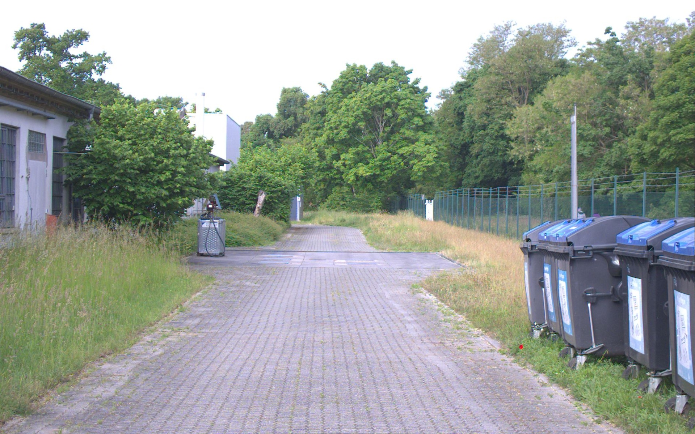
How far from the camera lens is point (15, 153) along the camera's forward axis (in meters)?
26.8

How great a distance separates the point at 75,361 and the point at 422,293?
13.9 m

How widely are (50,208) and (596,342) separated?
20851mm

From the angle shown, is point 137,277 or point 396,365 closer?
point 396,365

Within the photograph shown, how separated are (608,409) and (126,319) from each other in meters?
7.37

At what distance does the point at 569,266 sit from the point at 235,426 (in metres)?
3.96

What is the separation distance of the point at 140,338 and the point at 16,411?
5341mm

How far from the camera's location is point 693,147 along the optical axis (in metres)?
61.2

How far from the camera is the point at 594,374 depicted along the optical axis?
35.5ft

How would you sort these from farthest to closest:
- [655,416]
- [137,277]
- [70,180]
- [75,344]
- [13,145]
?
[70,180]
[13,145]
[137,277]
[75,344]
[655,416]

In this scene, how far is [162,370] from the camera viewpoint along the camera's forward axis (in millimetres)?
11956

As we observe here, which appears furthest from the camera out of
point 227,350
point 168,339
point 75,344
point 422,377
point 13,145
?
point 13,145

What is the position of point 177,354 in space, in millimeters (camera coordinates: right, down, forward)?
(-1786, 1513, 13247)

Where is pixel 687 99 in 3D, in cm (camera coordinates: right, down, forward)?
(1685, -552, 6101)

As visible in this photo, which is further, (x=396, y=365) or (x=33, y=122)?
(x=33, y=122)

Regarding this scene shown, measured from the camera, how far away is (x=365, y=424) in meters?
9.12

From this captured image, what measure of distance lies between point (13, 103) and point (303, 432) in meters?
18.5

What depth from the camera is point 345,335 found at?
1579cm

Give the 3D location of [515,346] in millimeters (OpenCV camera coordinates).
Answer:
(1970, 1541, 14348)

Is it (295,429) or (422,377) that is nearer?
(295,429)

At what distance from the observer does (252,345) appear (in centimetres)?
1455

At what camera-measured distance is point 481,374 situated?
474 inches

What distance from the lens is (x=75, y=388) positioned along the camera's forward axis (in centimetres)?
1047
